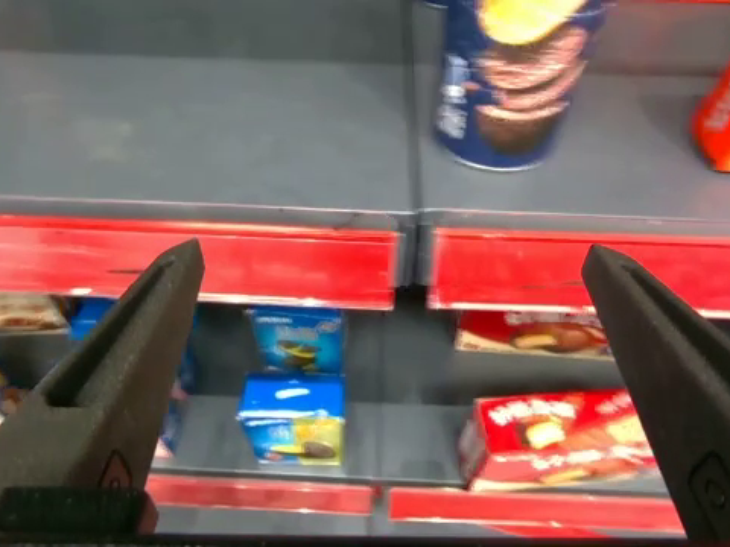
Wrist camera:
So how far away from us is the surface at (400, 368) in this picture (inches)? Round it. approximately 24 in
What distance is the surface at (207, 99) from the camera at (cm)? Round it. approximately 29 cm
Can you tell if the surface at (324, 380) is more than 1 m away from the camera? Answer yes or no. no
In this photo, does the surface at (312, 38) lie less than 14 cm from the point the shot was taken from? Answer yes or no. no
